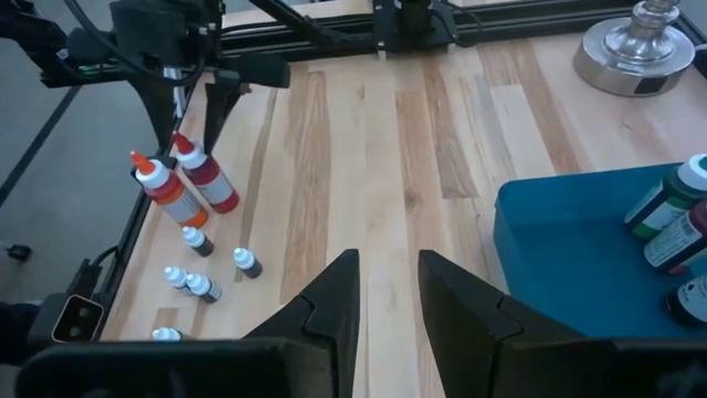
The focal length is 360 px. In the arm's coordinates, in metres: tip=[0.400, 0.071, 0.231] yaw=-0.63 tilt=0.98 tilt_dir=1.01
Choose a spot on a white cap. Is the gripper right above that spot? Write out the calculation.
White cap: pixel (244, 258)
Where the gripper would land: (393, 386)
Gap right in the picture ≈ -0.139 m
Gap up in the picture ≈ 0.109 m
Picture right, in the arm's axes = (cos(yaw), sin(yaw)) = (cos(-0.63), sin(-0.63)) = (0.808, -0.589)
Picture up, in the arm's axes = (-sin(yaw), cos(yaw)) = (0.589, 0.808)
Move = gap right * picture right + gap up * picture up = -0.139 * (0.808, -0.589) + 0.109 * (0.589, 0.808) = (-0.048, 0.170) m
Goal = tip + move = (0.400, 0.071) + (-0.048, 0.170) = (0.352, 0.241) m
Length of the move = sqrt((-0.048)^2 + 0.170^2) = 0.177 m
Lined up (within 0.02 m)? 0.177 >= 0.02, so no
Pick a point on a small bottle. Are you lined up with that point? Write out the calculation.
Small bottle: pixel (678, 191)
Where the gripper would land: (393, 386)
Gap right in the picture ≈ 0.244 m
Gap up in the picture ≈ 0.130 m
Picture right, in the arm's axes = (cos(yaw), sin(yaw)) = (cos(-0.63), sin(-0.63)) = (0.808, -0.589)
Picture up, in the arm's axes = (-sin(yaw), cos(yaw)) = (0.589, 0.808)
Move = gap right * picture right + gap up * picture up = 0.244 * (0.808, -0.589) + 0.130 * (0.589, 0.808) = (0.274, -0.039) m
Goal = tip + move = (0.400, 0.071) + (0.274, -0.039) = (0.674, 0.032) m
Length of the move = sqrt(0.274^2 + (-0.039)^2) = 0.277 m
Lined up (within 0.02 m)? 0.277 >= 0.02, so no
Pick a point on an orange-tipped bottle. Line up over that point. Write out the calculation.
Orange-tipped bottle: pixel (162, 186)
Where the gripper would land: (393, 386)
Gap right in the picture ≈ -0.221 m
Gap up in the picture ≈ 0.172 m
Picture right, in the arm's axes = (cos(yaw), sin(yaw)) = (cos(-0.63), sin(-0.63)) = (0.808, -0.589)
Picture up, in the arm's axes = (-sin(yaw), cos(yaw)) = (0.589, 0.808)
Move = gap right * picture right + gap up * picture up = -0.221 * (0.808, -0.589) + 0.172 * (0.589, 0.808) = (-0.077, 0.269) m
Goal = tip + move = (0.400, 0.071) + (-0.077, 0.269) = (0.323, 0.340) m
Length of the move = sqrt((-0.077)^2 + 0.269^2) = 0.280 m
Already lined up (within 0.02 m)? 0.280 >= 0.02, so no
